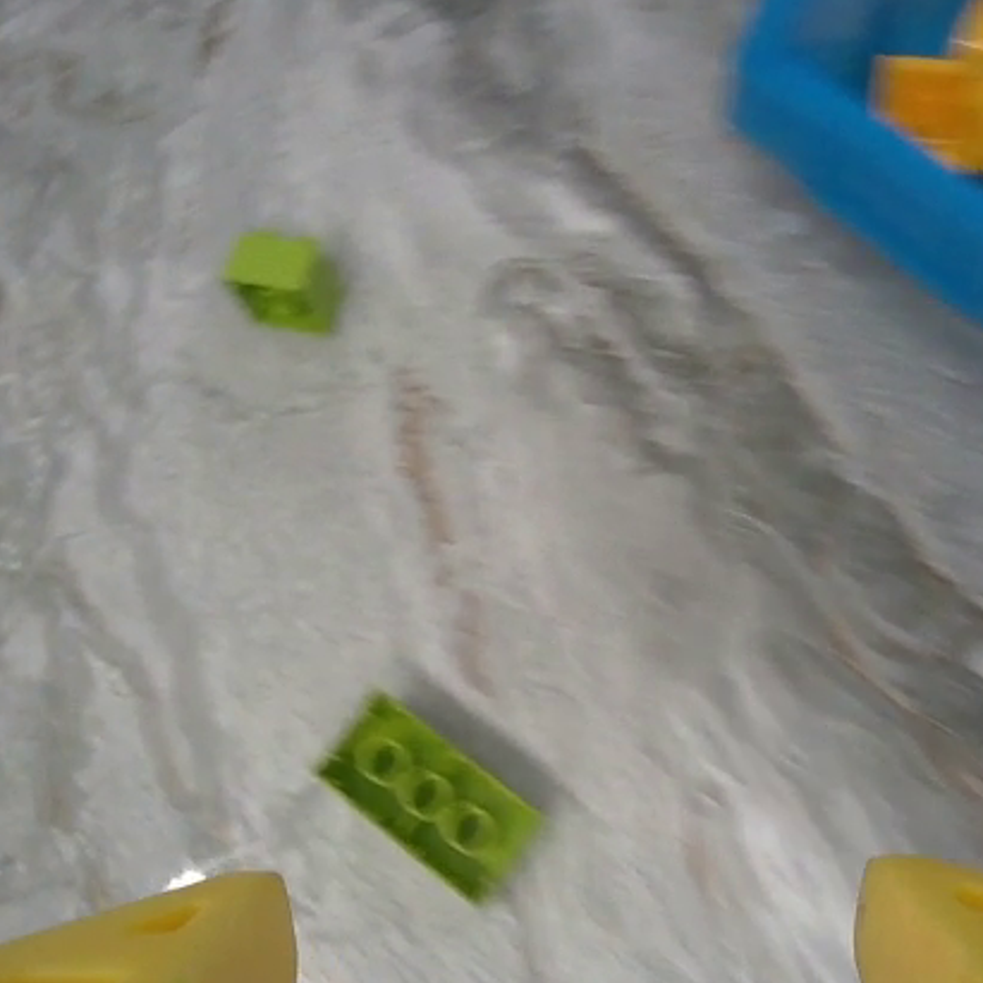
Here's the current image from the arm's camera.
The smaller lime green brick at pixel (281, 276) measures 4 centimeters across.
